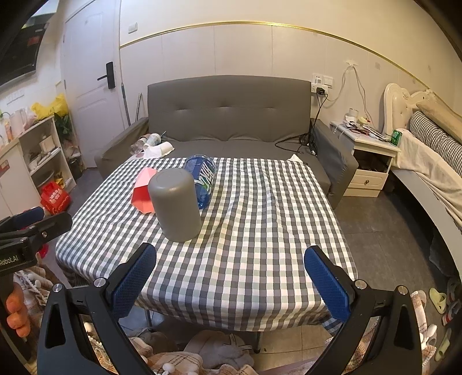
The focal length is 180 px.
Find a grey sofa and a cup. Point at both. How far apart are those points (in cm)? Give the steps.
Grey sofa: at (231, 115), depth ≈ 109.3 cm
Cup: at (175, 204), depth ≈ 23.2 cm
Difference in the image plane ≈ 53.6 cm
Depth difference = 109.3 - 23.2 = 86.1 cm
Straight-line distance = √(difference in the image plane² + depth difference²) = √(53.6² + 86.1²) = 101.4 cm
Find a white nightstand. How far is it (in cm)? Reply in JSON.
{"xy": [372, 161], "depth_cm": 111.8}
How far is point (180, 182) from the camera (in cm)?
22.9
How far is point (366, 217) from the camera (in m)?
0.969
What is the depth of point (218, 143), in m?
1.114
